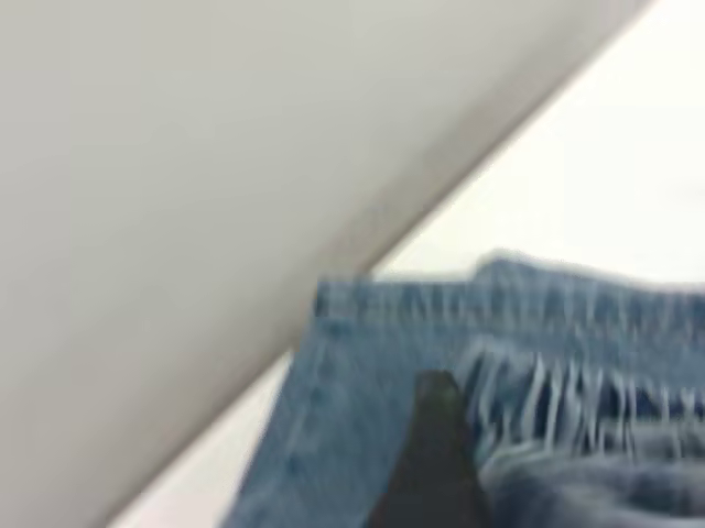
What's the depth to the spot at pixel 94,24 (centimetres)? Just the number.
27.3
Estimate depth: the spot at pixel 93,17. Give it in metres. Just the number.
0.272
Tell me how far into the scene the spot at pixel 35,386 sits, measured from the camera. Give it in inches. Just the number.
13.7
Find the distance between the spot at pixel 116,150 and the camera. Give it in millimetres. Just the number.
310
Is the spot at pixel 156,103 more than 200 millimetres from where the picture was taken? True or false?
true
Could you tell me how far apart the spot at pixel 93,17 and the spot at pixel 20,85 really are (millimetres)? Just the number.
39
